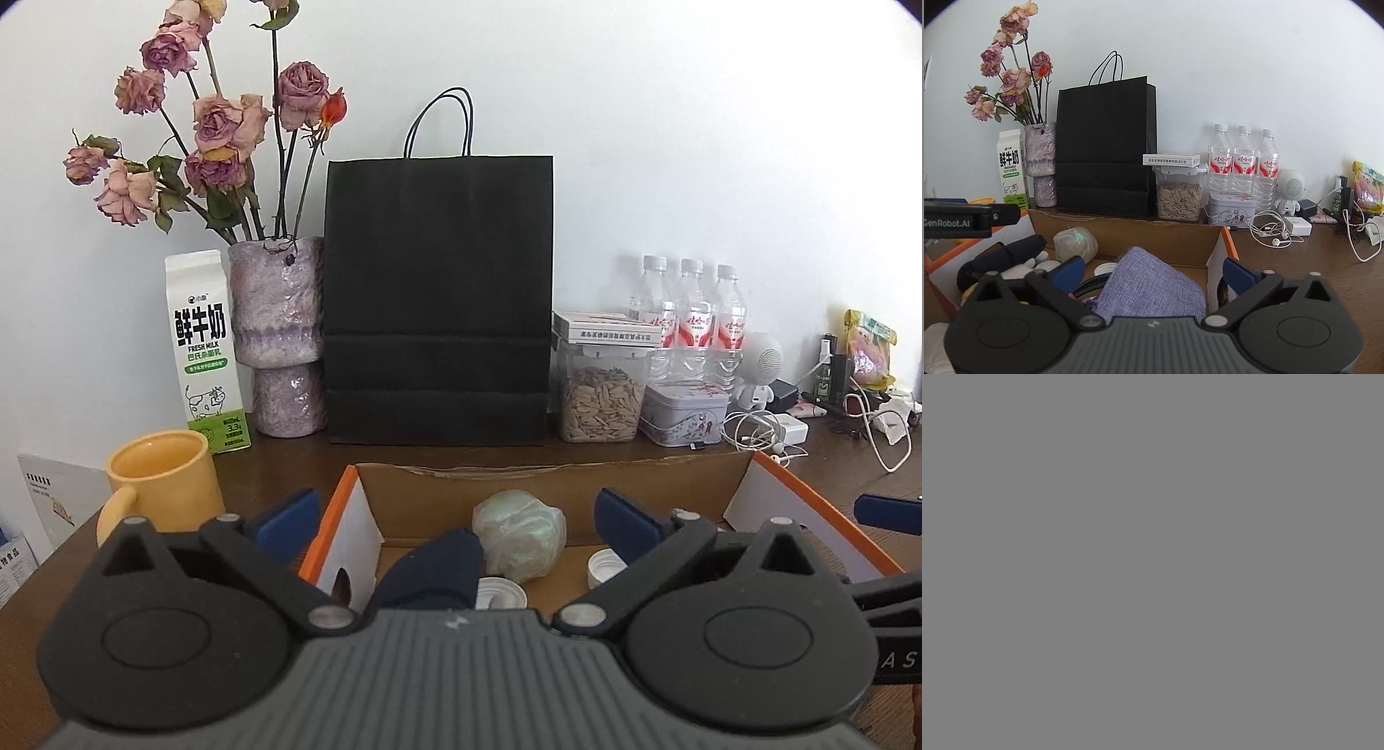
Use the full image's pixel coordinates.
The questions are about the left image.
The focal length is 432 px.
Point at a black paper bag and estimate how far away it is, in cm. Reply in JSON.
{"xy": [438, 300], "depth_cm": 46.2}
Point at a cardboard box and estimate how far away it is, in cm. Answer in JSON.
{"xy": [519, 485], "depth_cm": 30.0}
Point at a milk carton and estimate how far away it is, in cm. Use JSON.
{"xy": [205, 352], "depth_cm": 42.0}
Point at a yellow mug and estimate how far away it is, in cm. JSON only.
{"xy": [165, 482], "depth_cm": 25.3}
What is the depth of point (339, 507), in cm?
24.6
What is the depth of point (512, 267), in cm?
44.8
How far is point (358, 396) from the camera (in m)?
0.489
